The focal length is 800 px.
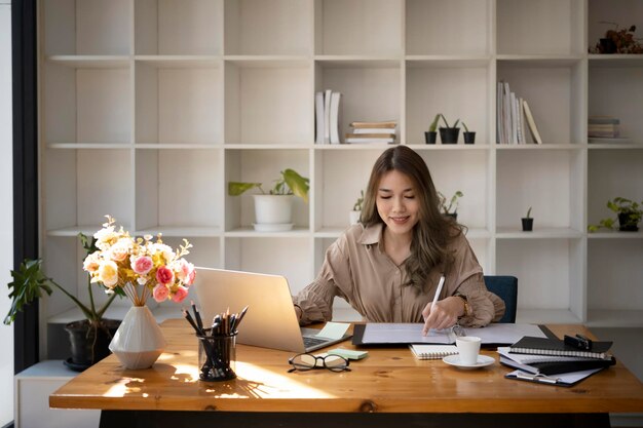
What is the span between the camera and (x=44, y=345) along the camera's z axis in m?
4.07

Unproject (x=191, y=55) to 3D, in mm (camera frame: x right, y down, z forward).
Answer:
(-655, -798, 4012)

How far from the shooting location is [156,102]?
4.39 meters

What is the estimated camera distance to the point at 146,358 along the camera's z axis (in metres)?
2.12

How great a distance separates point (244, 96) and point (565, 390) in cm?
289

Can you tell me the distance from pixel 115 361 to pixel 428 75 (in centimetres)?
264

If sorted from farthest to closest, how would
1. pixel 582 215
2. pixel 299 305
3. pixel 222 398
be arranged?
pixel 582 215 → pixel 299 305 → pixel 222 398

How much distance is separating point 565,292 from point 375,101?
1469 mm

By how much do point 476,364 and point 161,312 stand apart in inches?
100

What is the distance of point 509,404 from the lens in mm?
1812

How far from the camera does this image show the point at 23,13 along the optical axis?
152 inches

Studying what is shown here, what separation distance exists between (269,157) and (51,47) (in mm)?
1259

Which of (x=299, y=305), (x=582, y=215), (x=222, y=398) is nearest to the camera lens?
(x=222, y=398)

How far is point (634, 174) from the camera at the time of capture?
14.0 ft

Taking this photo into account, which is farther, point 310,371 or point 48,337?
point 48,337

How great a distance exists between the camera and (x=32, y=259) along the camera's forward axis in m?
3.93

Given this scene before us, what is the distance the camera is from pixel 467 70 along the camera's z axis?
4.28 m

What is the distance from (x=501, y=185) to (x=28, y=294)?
2.47 metres

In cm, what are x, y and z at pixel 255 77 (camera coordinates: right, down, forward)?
(-36, -75, 438)

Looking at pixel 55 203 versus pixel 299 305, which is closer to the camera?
pixel 299 305

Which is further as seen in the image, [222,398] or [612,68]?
[612,68]

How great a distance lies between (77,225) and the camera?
4.44 m

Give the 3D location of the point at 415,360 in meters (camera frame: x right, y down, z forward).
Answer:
(0.26, 0.40, 2.18)
